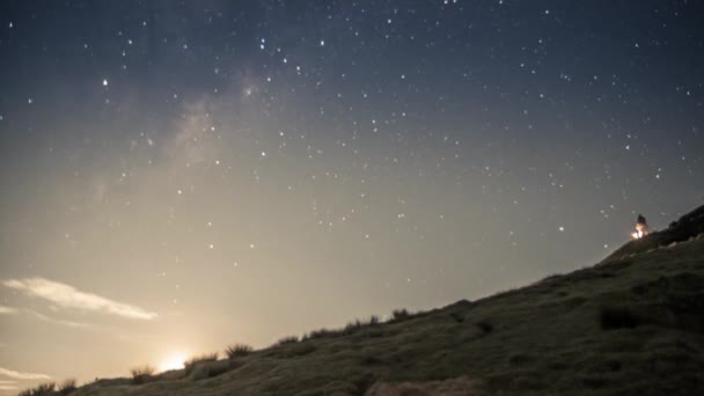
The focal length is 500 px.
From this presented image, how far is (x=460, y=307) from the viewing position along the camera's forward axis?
12695 millimetres

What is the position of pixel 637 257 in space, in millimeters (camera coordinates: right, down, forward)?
(7960, 1663, 13906)

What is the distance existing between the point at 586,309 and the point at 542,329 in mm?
1011

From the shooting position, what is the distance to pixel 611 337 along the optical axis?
6.71m

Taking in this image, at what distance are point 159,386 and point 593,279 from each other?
419 inches

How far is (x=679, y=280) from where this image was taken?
9016 millimetres

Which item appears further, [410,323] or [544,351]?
[410,323]

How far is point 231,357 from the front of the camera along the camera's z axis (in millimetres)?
14445

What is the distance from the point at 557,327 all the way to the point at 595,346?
142 cm

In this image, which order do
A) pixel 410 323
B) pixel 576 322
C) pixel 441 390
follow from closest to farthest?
pixel 441 390
pixel 576 322
pixel 410 323

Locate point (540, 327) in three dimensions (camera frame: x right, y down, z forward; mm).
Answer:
(3081, 2114, 8164)

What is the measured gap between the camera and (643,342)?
6.35 metres

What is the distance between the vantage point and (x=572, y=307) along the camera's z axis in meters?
8.91

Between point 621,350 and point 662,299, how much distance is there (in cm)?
245

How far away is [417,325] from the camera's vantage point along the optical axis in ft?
37.0

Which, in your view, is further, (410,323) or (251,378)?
(410,323)

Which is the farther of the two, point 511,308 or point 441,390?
point 511,308

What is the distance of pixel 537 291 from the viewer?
39.2 ft

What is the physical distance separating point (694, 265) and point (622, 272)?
1.80 meters

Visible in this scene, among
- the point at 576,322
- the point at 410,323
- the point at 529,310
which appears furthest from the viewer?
the point at 410,323

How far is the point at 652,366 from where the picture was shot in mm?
5473

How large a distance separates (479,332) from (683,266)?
16.7 ft

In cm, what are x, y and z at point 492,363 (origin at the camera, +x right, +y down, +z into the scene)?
(191, 224, 678)
